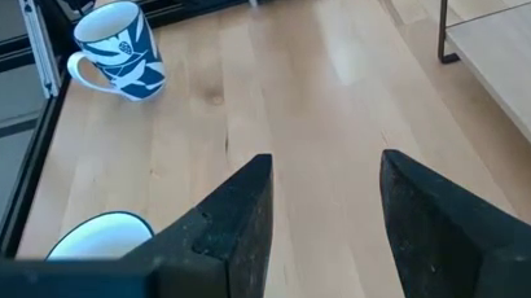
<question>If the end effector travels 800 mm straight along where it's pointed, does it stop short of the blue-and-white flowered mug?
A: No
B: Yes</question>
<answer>A</answer>
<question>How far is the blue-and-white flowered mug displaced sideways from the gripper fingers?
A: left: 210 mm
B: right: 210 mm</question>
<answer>A</answer>
